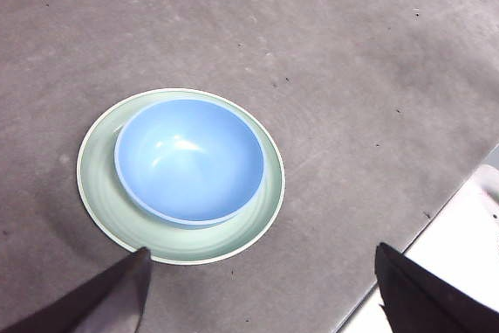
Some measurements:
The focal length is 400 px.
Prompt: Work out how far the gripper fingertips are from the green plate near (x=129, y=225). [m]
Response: That's about 0.265 m.

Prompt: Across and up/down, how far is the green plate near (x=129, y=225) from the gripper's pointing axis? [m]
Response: Go 0.122 m to the left and 0.108 m down.

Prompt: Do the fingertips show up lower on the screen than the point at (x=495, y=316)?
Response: No.

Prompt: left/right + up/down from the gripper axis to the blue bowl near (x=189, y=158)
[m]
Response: To line the gripper up with the blue bowl near (x=189, y=158) in its own frame, it should move 0.080 m to the left and 0.073 m down.

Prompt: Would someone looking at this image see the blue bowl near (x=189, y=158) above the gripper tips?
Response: Yes.

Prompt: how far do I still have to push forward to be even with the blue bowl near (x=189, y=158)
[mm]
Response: 288 mm or so.

